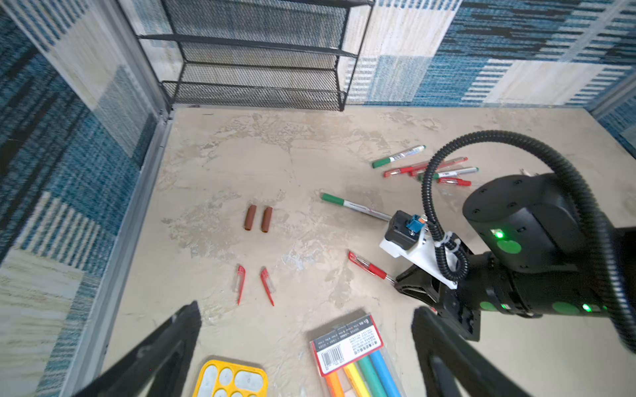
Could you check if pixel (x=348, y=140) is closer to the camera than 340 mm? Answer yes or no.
no
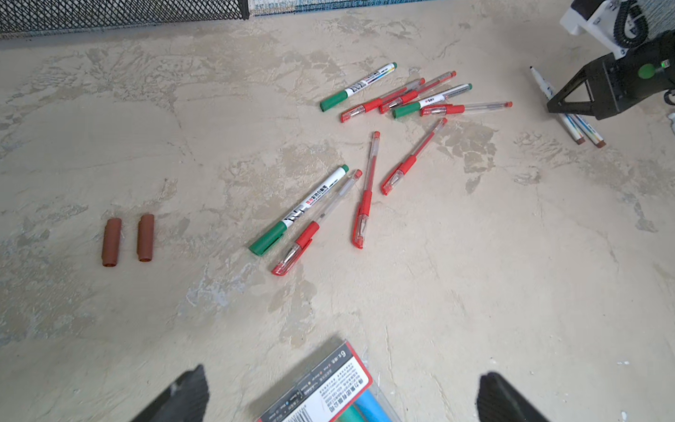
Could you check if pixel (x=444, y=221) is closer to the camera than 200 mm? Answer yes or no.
no
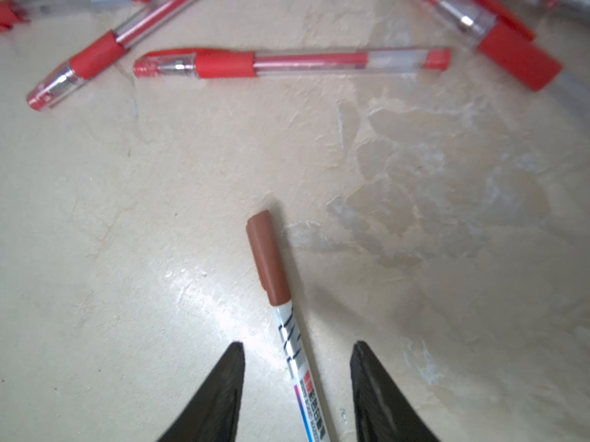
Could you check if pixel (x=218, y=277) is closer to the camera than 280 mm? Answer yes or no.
yes
